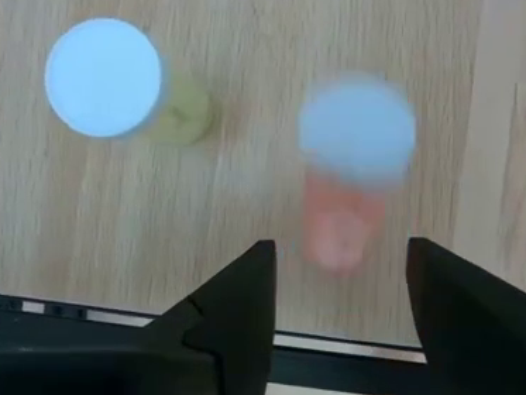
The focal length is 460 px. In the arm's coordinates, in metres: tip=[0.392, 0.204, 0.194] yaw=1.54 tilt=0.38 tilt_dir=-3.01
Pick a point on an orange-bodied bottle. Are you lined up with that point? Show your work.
Orange-bodied bottle: pixel (341, 191)
Where the gripper would land: (337, 239)
Error right in the image: about 0.001 m
Error up in the image: about 0.017 m
Image right, in the arm's axes = (cos(yaw), sin(yaw)) = (cos(1.54), sin(1.54)) = (0.031, 1.000)
Image up, in the arm's axes = (-sin(yaw), cos(yaw)) = (-1.000, 0.031)
Move = error right * image right + error up * image up = 0.001 * (0.031, 1.000) + 0.017 * (-1.000, 0.031) = (-0.017, 0.002) m
New position = tip + move = (0.392, 0.204) + (-0.017, 0.002) = (0.375, 0.206) m
Distance to move = sqrt((-0.017)^2 + 0.002^2) = 0.017 m
Lined up (within 0.02 m)? 0.017 < 0.02, so yes
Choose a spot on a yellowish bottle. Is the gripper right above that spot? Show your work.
Yellowish bottle: pixel (126, 85)
Where the gripper would land: (337, 239)
Error right in the image: about -0.047 m
Error up in the image: about 0.040 m
Image right, in the arm's axes = (cos(yaw), sin(yaw)) = (cos(1.54), sin(1.54)) = (0.031, 1.000)
Image up, in the arm's axes = (-sin(yaw), cos(yaw)) = (-1.000, 0.031)
Move = error right * image right + error up * image up = -0.047 * (0.031, 1.000) + 0.040 * (-1.000, 0.031) = (-0.041, -0.046) m
New position = tip + move = (0.392, 0.204) + (-0.041, -0.046) = (0.351, 0.158) m
Distance to move = sqrt((-0.041)^2 + (-0.046)^2) = 0.062 m
Lined up (within 0.02 m)? 0.062 >= 0.02, so no
